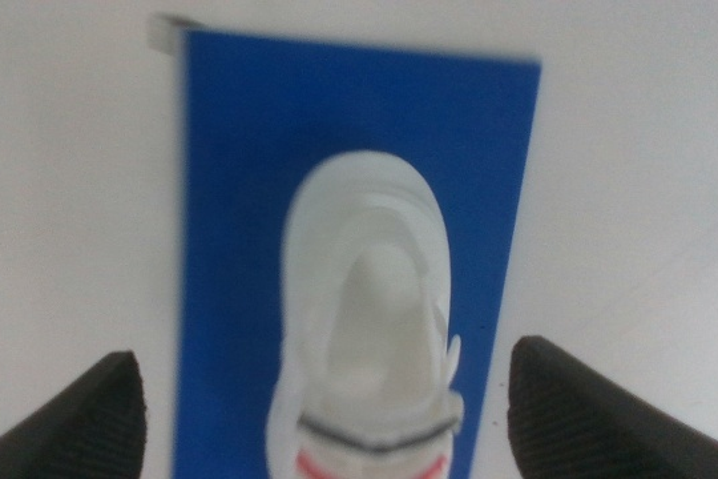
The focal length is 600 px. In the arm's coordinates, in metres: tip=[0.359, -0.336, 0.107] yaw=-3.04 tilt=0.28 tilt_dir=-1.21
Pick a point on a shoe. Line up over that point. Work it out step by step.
Shoe: pixel (384, 323)
Where the gripper would land: (343, 312)
Error right in the picture ≈ 0.013 m
Error up in the picture ≈ -0.003 m
Picture right, in the arm's axes = (cos(yaw), sin(yaw)) = (cos(-3.04), sin(-3.04)) = (-0.995, -0.101)
Picture up, in the arm's axes = (-sin(yaw), cos(yaw)) = (0.101, -0.995)
Move = error right × picture right + error up × picture up = 0.013 × (-0.995, -0.101) + (-0.003) × (0.101, -0.995) = (-0.013, 0.002) m
Goal = tip + move = (0.359, -0.336) + (-0.013, 0.002) = (0.346, -0.334) m
Distance to move = √((-0.013)² + 0.002²) = 0.013 m
Already lined up (within 0.02 m)? 0.013 < 0.02, so yes
